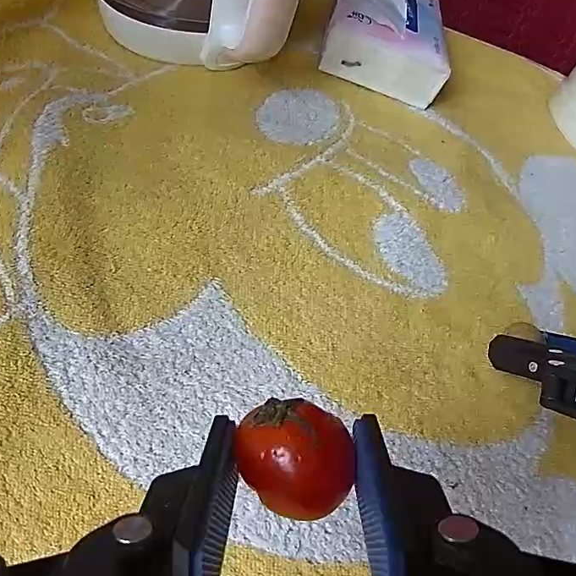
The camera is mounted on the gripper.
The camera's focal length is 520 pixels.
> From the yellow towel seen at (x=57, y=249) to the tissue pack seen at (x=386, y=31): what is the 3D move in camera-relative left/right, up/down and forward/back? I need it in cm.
right: 17.9, up: 16.8 and forward: 10.7
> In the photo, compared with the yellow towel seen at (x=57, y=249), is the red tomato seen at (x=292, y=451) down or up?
down
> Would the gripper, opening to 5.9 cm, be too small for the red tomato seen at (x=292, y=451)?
Nope
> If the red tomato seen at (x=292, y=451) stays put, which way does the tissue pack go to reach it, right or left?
left
